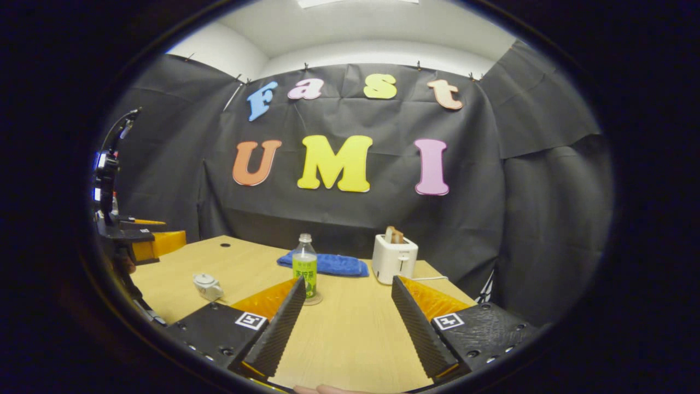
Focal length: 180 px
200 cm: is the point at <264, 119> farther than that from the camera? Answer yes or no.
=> no
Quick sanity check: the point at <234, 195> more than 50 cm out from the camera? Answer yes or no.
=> yes
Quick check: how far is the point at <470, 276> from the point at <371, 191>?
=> ~66.8 cm
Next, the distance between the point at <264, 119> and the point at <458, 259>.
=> ~139.1 cm
